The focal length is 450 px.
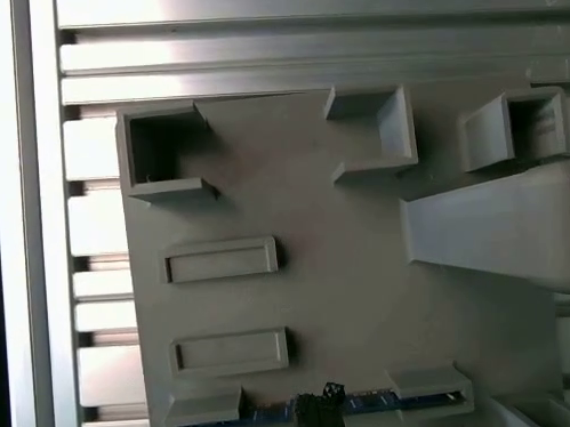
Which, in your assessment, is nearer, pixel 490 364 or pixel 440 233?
pixel 440 233

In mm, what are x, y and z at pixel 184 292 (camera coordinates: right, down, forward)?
(-51, 40, 228)

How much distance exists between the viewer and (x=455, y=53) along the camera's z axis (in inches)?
9.62

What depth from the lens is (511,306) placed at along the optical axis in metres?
0.232

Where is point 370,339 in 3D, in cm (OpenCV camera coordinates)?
(4.4, 6.5, 22.9)

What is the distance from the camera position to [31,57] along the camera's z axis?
0.241 meters

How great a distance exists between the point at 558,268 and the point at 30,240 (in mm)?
237

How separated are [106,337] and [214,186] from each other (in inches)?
3.88

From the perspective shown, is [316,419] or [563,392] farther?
[563,392]

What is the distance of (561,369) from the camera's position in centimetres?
23.2

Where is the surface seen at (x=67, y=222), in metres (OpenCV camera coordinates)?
(-0.113, 0.005, 0.237)

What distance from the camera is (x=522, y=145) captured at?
21.9 cm

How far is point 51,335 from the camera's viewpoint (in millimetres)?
233

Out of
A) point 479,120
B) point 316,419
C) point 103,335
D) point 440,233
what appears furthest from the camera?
point 103,335

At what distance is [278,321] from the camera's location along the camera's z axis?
0.750 feet

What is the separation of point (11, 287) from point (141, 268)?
0.231 ft

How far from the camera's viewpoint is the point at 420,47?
24.4cm

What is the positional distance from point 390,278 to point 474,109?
97 millimetres

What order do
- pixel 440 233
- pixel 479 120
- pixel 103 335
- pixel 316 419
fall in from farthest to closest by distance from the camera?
pixel 103 335, pixel 479 120, pixel 440 233, pixel 316 419

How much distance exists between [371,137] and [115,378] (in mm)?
182

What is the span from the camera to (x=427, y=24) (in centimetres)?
24.6

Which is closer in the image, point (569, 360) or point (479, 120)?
point (479, 120)

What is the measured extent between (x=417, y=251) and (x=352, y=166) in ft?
0.193
